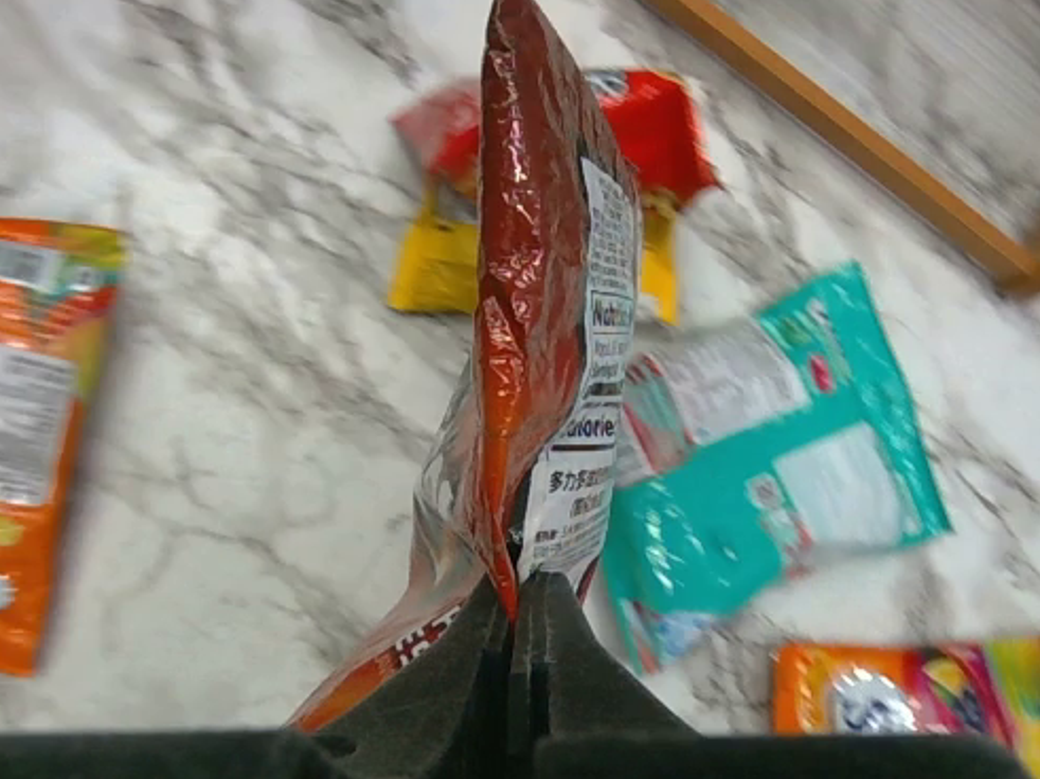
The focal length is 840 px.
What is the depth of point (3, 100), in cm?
34.8
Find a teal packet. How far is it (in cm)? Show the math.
Pixel: (772, 466)
Edges: (692, 344), (795, 576)
Size in the image = sqrt((795 - 692)^2 + (576 - 344)^2) = 254 px
Actual size ≈ 11.1 cm
Distance from the camera = focal length * actual size / size in the image = 840 * 11.1 / 254 = 36.7 cm
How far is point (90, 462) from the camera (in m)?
0.34
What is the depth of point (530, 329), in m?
0.11
